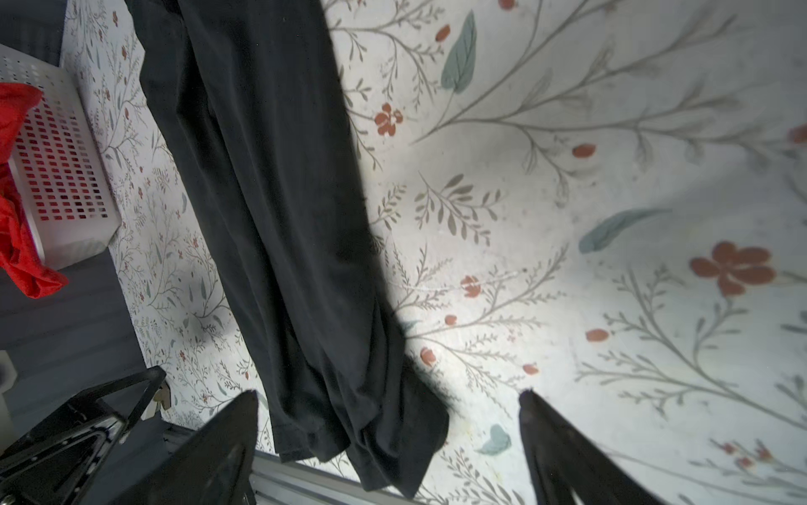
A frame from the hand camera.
The sideways and vertical offset from the gripper's axis to the black cloth at (239, 79) is 11.1cm left and 9.6cm up.
Measured along the approach axis, the fingertips are short of the black cloth at (239, 79) by 18.5cm.
